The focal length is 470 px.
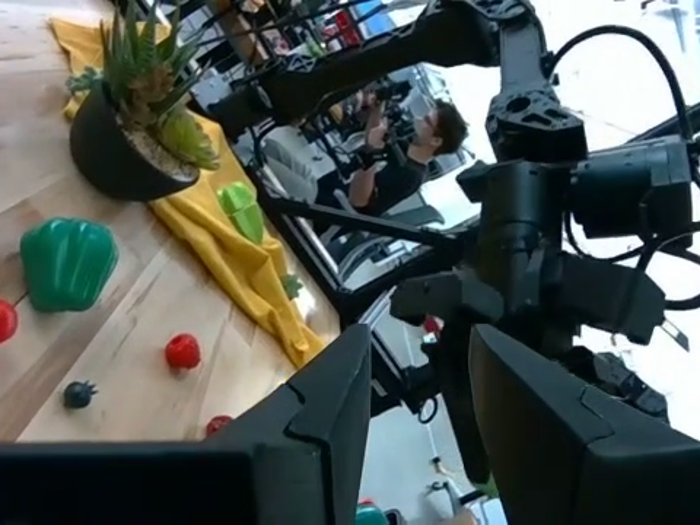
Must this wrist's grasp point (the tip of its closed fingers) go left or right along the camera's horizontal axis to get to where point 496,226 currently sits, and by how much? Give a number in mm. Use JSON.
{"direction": "right", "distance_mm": 78}

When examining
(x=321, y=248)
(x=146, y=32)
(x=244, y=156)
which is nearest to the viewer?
(x=146, y=32)

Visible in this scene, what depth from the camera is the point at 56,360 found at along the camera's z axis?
277 mm

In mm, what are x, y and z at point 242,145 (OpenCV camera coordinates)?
(-158, -175, 718)

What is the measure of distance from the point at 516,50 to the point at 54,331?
461 mm

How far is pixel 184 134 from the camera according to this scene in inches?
15.83

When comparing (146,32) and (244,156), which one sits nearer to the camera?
(146,32)

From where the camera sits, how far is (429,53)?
1.775 feet

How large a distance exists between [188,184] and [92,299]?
14.9cm

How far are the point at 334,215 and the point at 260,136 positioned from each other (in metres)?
0.167

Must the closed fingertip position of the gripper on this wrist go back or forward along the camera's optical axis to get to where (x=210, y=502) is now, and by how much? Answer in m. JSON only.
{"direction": "back", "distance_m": 0.071}

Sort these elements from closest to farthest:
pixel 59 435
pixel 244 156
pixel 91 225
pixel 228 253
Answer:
1. pixel 59 435
2. pixel 91 225
3. pixel 228 253
4. pixel 244 156

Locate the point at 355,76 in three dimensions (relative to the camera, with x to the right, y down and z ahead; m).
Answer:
(0.008, -0.236, 0.601)

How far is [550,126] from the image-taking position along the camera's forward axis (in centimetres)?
33.0

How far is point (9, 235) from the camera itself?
0.294m

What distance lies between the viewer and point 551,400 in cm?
6.8

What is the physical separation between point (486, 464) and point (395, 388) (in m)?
0.664

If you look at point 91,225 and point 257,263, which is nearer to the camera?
point 91,225

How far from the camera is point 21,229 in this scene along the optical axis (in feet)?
0.997

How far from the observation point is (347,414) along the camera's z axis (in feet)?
0.238

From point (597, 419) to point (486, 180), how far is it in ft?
0.940

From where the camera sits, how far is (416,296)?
25.3 centimetres

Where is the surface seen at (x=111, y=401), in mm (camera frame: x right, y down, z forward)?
(-145, 85, 297)

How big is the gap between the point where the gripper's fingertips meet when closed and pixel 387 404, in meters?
0.856

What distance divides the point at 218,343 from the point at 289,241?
0.362 m

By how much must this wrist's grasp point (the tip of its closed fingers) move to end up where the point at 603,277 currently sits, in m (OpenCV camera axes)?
(0.131, -0.011, 0.159)

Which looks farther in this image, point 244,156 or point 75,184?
point 244,156
